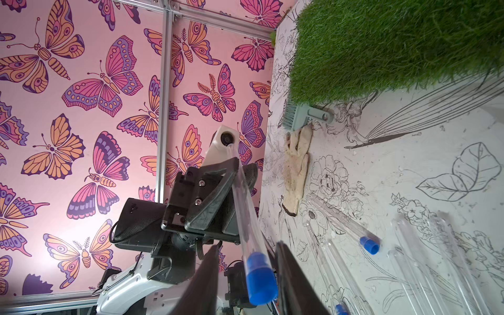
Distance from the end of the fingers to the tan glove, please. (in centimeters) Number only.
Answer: 35.9
